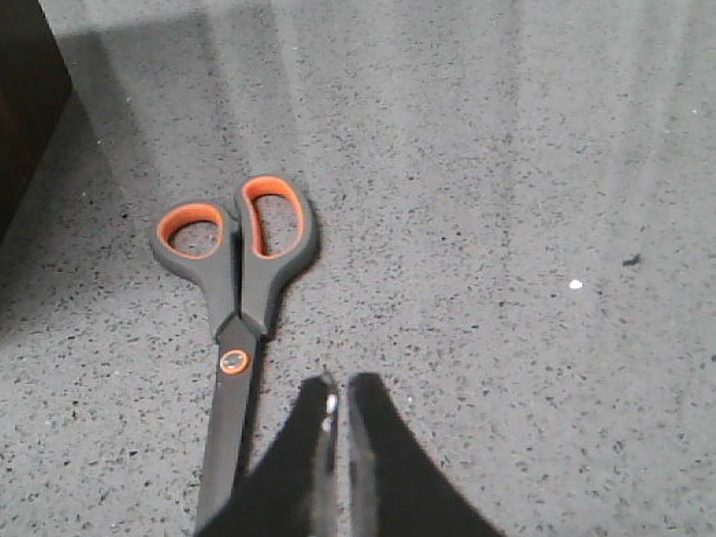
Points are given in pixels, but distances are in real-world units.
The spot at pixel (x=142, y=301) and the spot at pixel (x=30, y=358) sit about five centimetres from each other.
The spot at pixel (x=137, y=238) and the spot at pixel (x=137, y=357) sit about eight centimetres from each other.
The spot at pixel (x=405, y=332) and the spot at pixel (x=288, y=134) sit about seventeen centimetres from each other.
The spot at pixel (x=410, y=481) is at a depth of eight centimetres.
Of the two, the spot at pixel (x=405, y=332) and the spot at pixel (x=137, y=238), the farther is the spot at pixel (x=137, y=238).
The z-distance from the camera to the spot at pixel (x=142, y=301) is twenty-nine centimetres.
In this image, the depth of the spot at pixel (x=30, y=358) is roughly twenty-eight centimetres.
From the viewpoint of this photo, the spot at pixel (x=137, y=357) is twenty-seven centimetres away.
